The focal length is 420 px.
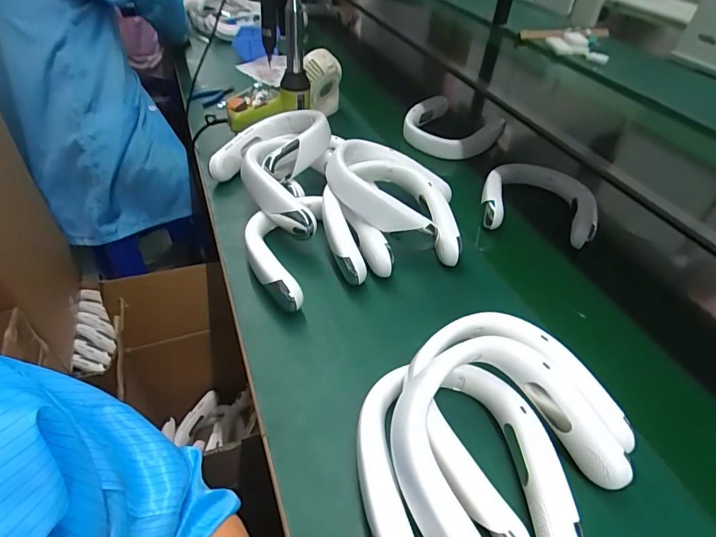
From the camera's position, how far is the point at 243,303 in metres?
0.60

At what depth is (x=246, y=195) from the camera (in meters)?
0.75

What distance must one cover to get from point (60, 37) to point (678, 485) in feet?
4.43

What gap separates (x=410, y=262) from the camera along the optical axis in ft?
2.14

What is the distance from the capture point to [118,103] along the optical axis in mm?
1081

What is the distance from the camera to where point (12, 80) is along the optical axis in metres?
1.02

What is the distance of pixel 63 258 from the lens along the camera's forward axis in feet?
3.69

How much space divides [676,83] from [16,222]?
2187mm

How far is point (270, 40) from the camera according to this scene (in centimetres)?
94.7

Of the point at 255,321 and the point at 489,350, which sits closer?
the point at 489,350

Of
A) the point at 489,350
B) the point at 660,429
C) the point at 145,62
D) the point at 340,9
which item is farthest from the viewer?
the point at 145,62

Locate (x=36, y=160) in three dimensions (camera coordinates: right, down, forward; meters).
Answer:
(-0.798, -0.268, 1.045)

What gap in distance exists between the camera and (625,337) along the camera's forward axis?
21.82 inches

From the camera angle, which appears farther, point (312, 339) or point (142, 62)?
point (142, 62)

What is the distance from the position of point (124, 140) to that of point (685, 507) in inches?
50.81

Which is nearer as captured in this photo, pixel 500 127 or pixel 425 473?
pixel 425 473

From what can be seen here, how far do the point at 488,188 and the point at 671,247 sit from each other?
1.27 meters

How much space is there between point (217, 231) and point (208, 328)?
1.248 ft

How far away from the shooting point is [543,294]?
25.46 inches

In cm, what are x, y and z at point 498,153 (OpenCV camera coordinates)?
(33.9, -27.7, 101.6)

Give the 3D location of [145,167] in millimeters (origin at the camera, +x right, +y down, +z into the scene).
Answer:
(-562, -268, 1112)

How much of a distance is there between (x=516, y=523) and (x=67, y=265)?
4.017ft

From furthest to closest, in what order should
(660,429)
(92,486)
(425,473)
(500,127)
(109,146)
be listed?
(109,146) → (500,127) → (660,429) → (425,473) → (92,486)
